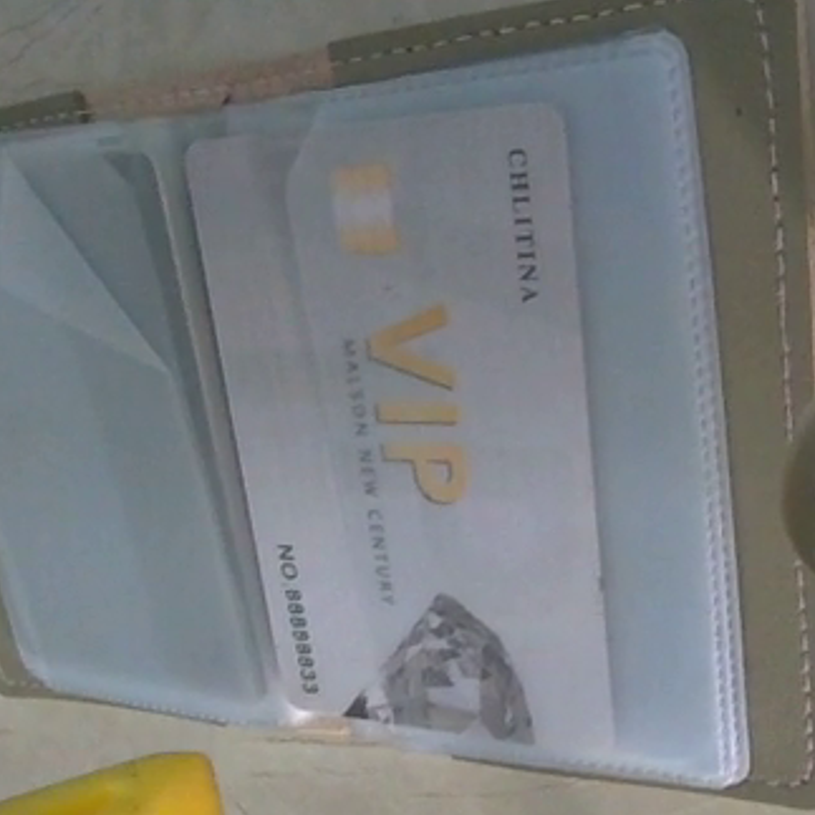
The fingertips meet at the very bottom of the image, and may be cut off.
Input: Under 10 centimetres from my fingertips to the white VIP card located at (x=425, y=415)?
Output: yep
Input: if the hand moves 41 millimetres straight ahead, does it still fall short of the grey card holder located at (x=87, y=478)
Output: yep
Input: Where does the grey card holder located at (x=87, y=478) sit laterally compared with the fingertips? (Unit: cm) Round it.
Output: 8 centimetres to the left
